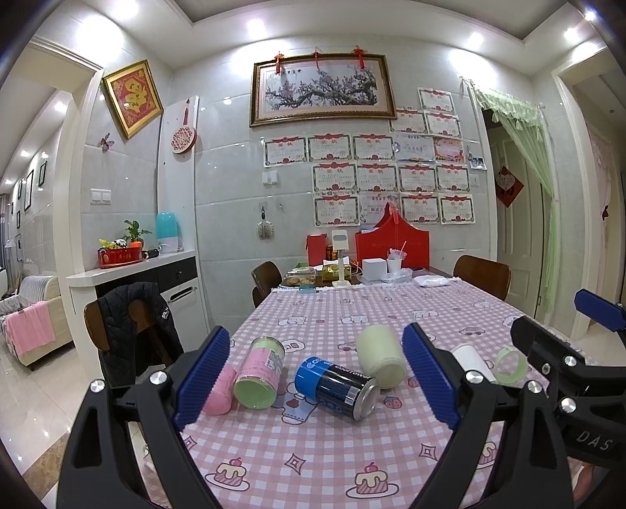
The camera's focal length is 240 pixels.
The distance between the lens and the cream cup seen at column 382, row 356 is 338 mm.
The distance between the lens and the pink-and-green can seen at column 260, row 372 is 315 mm.
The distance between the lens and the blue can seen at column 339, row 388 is 282 mm.
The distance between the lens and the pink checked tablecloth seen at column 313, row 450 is 231 mm.
